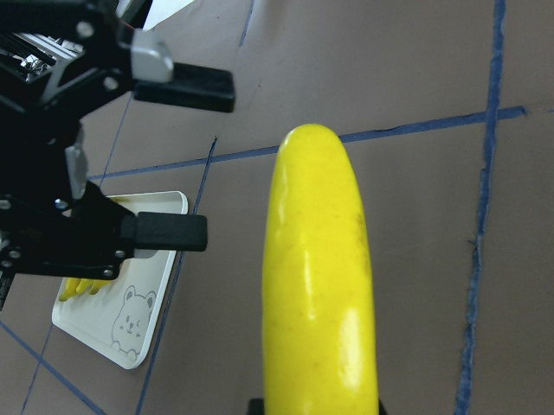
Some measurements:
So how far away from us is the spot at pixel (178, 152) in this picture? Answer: 68.8 cm
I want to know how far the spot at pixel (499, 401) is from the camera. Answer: 26.5 cm
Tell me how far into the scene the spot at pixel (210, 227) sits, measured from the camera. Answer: 55.2 cm
